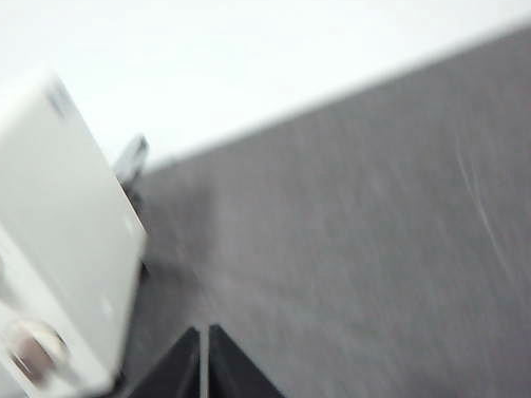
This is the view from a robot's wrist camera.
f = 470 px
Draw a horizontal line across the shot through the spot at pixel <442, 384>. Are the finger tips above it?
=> Yes.
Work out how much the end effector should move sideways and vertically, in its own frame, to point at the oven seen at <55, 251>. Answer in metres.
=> Move the gripper 0.097 metres left and 0.057 metres down.
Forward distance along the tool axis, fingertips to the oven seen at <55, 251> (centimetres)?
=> The oven seen at <55, 251>: 18.3 centimetres.
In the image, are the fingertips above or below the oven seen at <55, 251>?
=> In the image, the fingertips are below the oven seen at <55, 251>.
